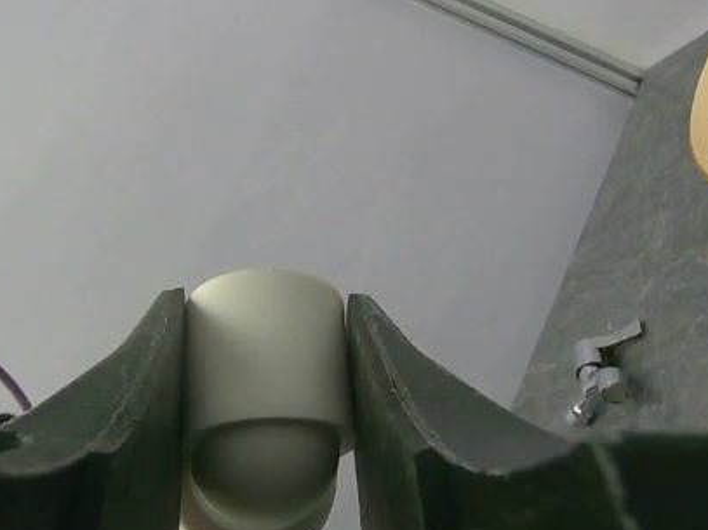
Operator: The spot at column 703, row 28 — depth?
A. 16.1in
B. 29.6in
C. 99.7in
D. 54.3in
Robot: B. 29.6in
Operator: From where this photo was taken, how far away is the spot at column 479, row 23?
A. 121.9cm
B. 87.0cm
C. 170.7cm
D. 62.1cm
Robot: B. 87.0cm
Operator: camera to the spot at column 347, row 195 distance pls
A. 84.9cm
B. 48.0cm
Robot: A. 84.9cm
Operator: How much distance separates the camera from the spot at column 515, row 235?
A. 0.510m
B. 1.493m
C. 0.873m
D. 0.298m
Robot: C. 0.873m
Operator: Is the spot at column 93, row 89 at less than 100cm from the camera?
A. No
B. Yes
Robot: B. Yes
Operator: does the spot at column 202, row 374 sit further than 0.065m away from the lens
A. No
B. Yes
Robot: B. Yes
